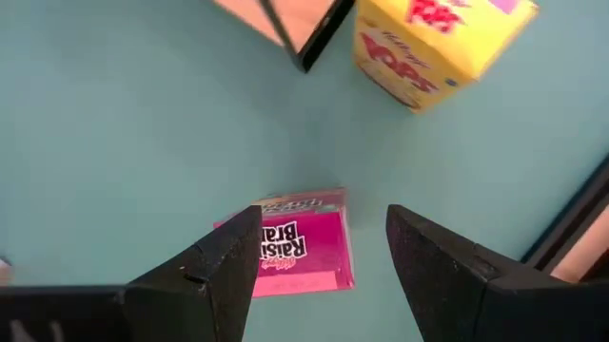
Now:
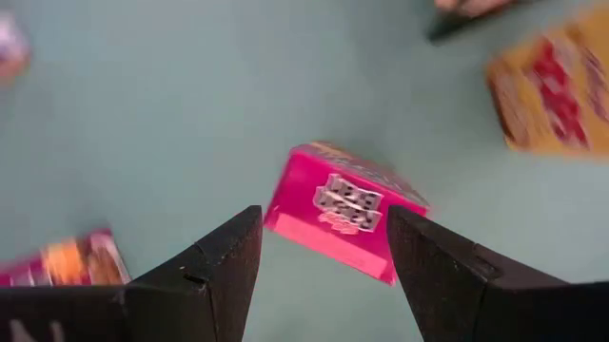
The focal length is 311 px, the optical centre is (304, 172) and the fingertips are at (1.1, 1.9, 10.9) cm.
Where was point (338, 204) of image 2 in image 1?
[269, 248]
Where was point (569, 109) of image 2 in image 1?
[410, 71]
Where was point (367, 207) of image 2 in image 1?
[291, 237]
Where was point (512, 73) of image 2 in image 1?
[368, 62]
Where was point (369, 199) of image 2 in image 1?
[289, 230]
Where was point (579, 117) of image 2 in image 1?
[419, 74]
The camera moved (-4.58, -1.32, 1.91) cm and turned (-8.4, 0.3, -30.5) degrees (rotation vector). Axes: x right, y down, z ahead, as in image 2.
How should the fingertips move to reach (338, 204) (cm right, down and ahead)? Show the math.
Same point in image 1: (269, 248)
Lens distortion: small
Without the rotation = (269, 248) rotated by (8.4, -0.3, 30.5) degrees = (247, 175)
Disparity in x = 247 - 338 = -91 px
Pixels from centre = 247 - 304 = -57 px
Depth = (focal length * move right - pixels from centre * move ahead) / disparity = (311 * (-4.58) - (-57) * 1.91) / (-91) = (-1424.38 - (-108.87)) / (-91) = -1315.51 / (-91) = 14.5 cm
Right of the camera = (x - centre x) * depth / focal length = (338 - 304) * 14.5 / 311 = 1.6 cm
Down from the camera = (y - centre y) * depth / focal length = (204 - 172) * 14.5 / 311 = 1.5 cm
From the fingertips = (right, down, depth) - fingertips = (1.6, 1.5, 14.5) - (1.1, 1.9, 10.9) = (0.5, -0.4, 3.6) cm
Between the fingers? no
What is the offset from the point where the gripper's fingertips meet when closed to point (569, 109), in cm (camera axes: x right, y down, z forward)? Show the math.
Same point in image 1: (410, 71)
Lens distortion: small
Without the rotation = (410, 71) rotated by (8.4, -0.3, 30.5) degrees = (463, 93)
Disparity in x = 463 - 569 = -106 px
Pixels from centre = 463 - 304 = 159 px
Depth = (focal length * move right - pixels from centre * move ahead) / disparity = (311 * (-4.58) - 159 * 1.91) / (-106) = (-1424.38 - 303.69) / (-106) = -1728.07 / (-106) = 16.3 cm
Right of the camera ≈ 14.2 cm
Down from the camera ≈ -3.3 cm
From the fingertips = (right, down, depth) - fingertips = (14.2, -3.3, 16.3) - (1.1, 1.9, 10.9) = (13.1, -5.2, 5.4) cm
Between the fingers? no
